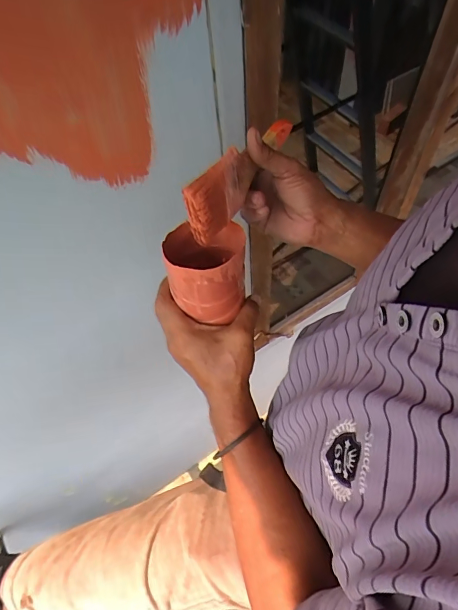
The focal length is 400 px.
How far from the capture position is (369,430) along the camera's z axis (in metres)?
0.228

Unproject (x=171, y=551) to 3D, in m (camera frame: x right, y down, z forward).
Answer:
(-0.072, 0.307, 0.495)

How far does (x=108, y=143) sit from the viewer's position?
65.4cm

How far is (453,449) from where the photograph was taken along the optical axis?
175 mm

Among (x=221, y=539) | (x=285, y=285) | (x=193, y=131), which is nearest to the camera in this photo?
(x=221, y=539)

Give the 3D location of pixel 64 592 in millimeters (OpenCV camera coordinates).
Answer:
(-209, 366, 506)

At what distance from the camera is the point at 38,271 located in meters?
0.620

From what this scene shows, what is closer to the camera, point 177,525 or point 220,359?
point 220,359

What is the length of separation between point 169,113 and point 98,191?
13.7 centimetres

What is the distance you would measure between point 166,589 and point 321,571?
243mm

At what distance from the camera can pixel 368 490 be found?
0.215m

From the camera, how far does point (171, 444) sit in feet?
5.082

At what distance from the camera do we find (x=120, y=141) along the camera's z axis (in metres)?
0.666

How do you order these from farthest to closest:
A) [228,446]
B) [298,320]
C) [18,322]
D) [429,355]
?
[298,320] > [18,322] > [228,446] > [429,355]

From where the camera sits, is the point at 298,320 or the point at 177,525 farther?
the point at 298,320

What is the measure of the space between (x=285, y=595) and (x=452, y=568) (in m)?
0.220

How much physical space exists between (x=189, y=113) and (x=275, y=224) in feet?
0.731

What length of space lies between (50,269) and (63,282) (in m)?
0.047

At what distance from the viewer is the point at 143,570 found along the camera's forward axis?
1.608ft

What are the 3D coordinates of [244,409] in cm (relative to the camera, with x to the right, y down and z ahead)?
(1.6, 10.9, 41.2)

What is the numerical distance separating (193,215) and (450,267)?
0.729 ft

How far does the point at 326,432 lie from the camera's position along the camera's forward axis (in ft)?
0.883
